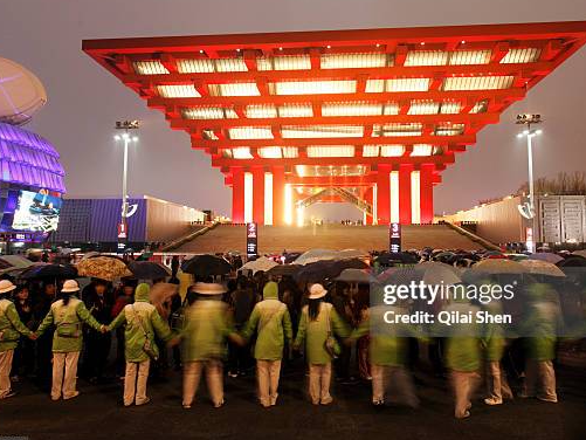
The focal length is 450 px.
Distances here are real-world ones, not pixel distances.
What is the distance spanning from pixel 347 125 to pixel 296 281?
112ft

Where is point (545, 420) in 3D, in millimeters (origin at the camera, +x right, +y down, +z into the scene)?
(3224, 2559, 5606)

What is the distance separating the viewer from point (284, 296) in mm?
8172

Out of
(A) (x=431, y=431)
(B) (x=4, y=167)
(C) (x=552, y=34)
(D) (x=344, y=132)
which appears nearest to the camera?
(A) (x=431, y=431)

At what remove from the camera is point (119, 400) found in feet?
21.6

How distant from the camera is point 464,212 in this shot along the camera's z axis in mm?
52735

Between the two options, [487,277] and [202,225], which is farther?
[202,225]

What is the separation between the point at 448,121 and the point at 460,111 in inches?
76.0

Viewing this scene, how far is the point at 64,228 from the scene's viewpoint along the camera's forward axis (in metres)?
47.4

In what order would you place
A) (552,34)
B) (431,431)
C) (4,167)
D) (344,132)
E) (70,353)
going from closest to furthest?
(431,431) < (70,353) < (552,34) < (344,132) < (4,167)

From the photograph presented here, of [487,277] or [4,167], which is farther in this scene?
[4,167]

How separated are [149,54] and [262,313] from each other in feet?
108

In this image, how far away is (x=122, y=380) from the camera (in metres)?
7.62

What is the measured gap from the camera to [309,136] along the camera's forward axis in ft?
143

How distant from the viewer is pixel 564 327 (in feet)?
21.7

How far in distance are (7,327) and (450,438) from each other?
20.7 ft

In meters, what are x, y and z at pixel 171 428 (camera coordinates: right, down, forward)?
(-1.48, 2.55, 5.50)

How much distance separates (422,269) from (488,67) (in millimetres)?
29674

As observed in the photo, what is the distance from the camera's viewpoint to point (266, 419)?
5.79 m

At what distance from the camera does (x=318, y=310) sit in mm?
6310

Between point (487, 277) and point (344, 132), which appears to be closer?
point (487, 277)

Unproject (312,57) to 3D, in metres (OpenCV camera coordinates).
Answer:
(1.52, -12.21, 33.75)

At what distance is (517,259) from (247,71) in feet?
92.2
